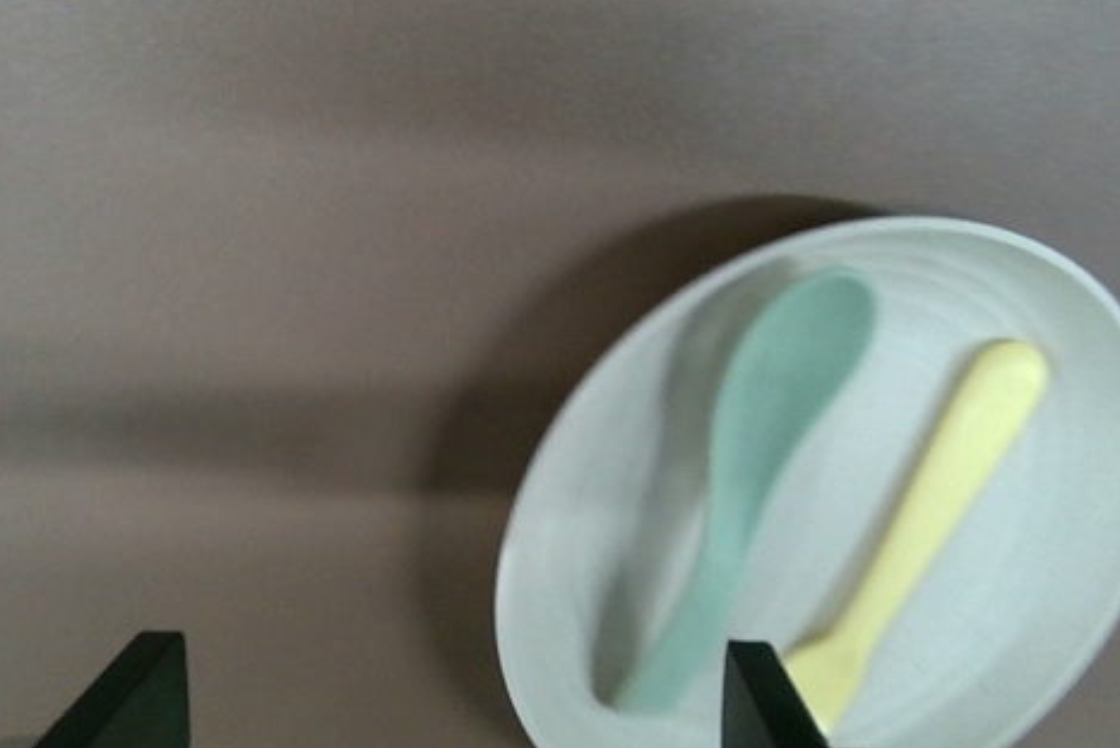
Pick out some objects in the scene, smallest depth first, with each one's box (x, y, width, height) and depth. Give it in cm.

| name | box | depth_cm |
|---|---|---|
| light green spoon | [613, 269, 262, 445] | 24.0 |
| yellow spoon | [784, 342, 264, 389] | 26.7 |

